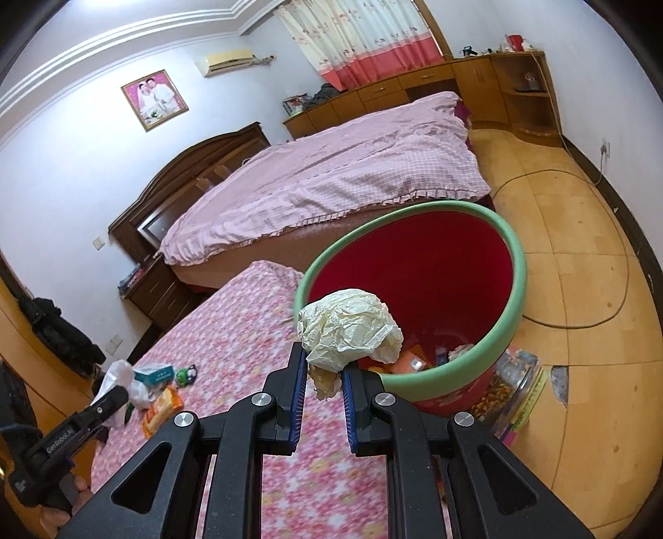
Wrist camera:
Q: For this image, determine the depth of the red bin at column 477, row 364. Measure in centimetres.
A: Around 15.6 cm.
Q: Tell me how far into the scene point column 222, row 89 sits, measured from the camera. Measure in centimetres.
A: The depth is 217.4 cm.
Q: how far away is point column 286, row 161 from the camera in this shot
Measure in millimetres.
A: Its depth is about 1671 mm.
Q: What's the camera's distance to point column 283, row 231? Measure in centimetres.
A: Estimated at 85.5 cm.
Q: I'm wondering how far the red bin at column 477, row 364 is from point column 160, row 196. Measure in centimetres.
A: That's roughly 241.5 cm.
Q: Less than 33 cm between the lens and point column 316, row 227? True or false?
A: False.
